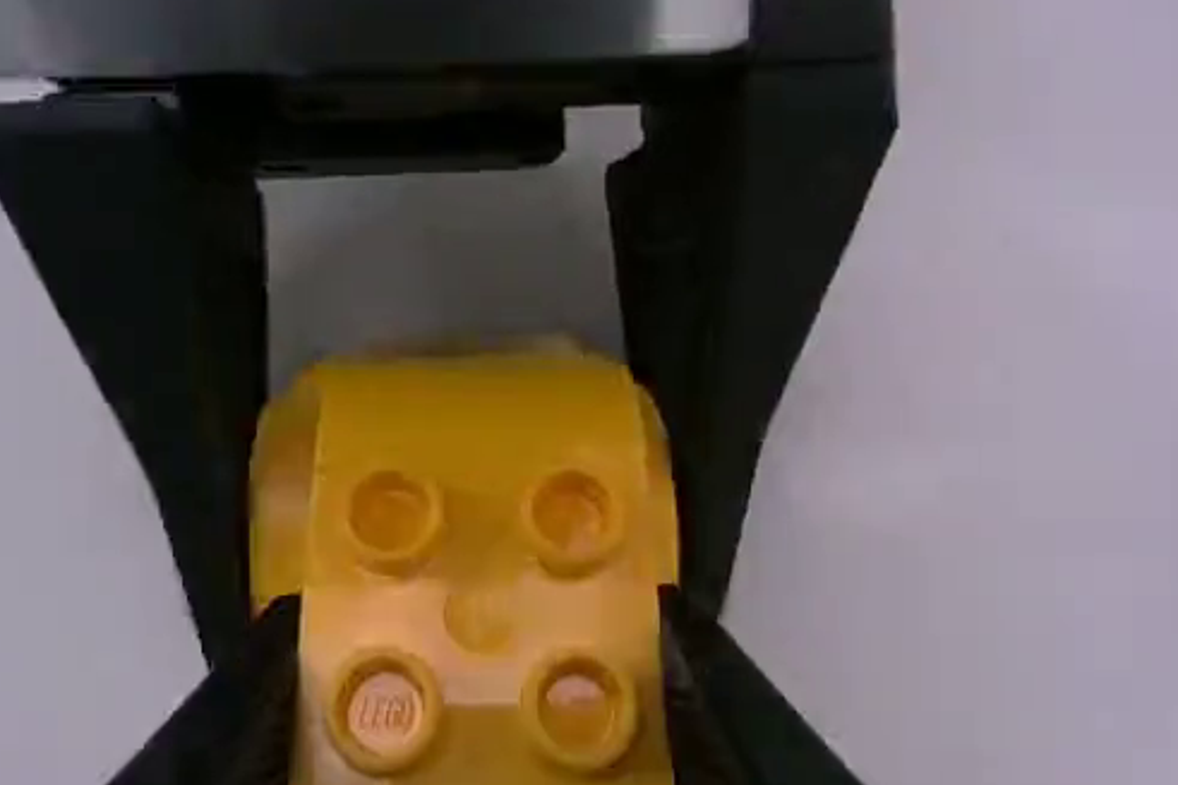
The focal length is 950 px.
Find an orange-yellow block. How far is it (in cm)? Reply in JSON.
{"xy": [466, 514], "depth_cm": 8.8}
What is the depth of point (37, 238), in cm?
9.9
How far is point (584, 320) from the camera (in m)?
0.171
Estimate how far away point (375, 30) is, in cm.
6.2
